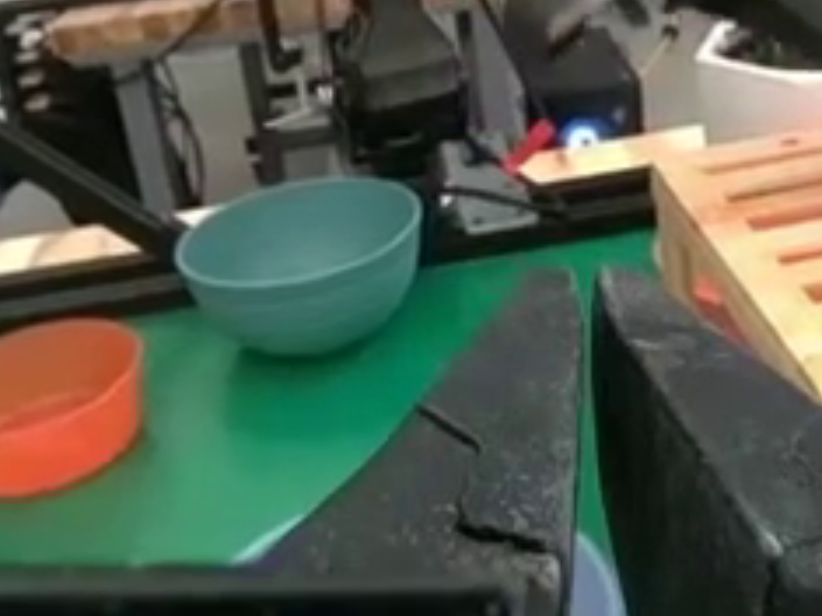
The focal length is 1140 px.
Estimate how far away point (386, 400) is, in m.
0.599
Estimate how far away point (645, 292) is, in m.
0.100
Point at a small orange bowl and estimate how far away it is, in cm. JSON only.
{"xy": [68, 421], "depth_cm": 55.4}
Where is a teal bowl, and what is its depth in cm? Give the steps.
Pixel: (316, 285)
Edge pixels: (180, 267), (414, 267)
Span in the image = 414 − 180 = 234 px
True span ≈ 13.5 cm
Distance from the camera = focal length × true span / span in the image = 1140 × 13.5 / 234 = 65.8 cm
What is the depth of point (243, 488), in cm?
55.0
